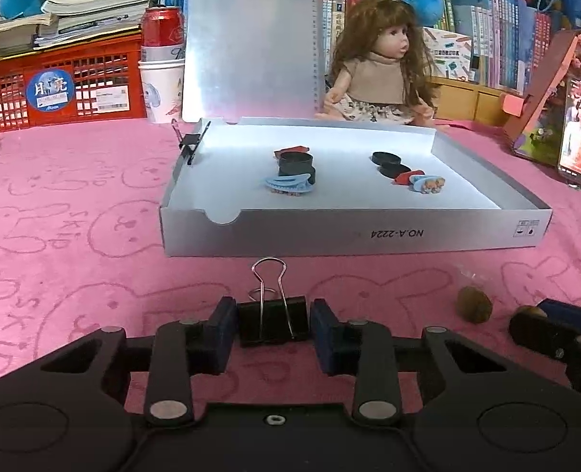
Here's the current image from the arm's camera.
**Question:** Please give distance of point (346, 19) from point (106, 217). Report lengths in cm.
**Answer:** Best guess: 46.8 cm.

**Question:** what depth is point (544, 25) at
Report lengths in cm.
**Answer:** About 56.8 cm from the camera.

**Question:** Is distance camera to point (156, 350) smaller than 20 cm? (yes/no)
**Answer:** Yes.

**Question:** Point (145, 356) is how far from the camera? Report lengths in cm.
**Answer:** Maybe 8.9 cm.

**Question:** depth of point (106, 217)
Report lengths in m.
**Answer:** 0.252 m or so.

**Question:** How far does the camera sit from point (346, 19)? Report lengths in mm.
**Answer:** It's roughly 488 mm from the lens.

